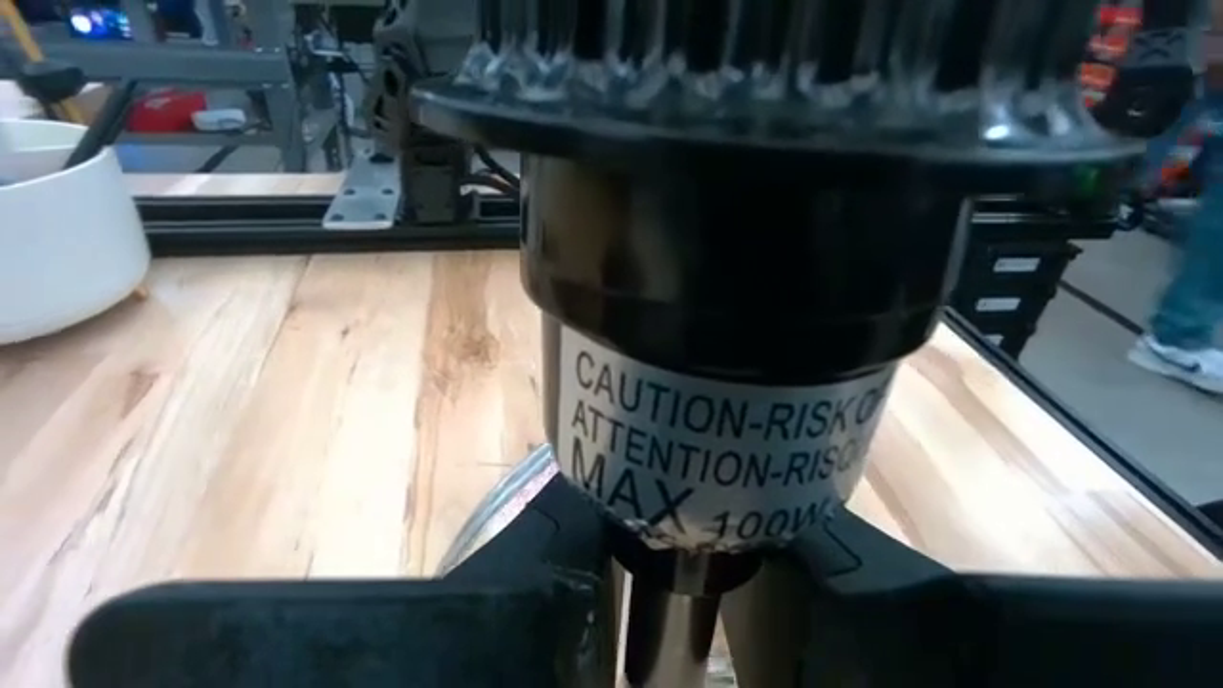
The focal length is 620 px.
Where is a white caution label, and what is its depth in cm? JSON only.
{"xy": [719, 461], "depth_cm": 6.0}
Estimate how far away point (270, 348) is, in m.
0.32
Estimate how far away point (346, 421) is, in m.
0.29
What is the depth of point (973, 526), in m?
0.26
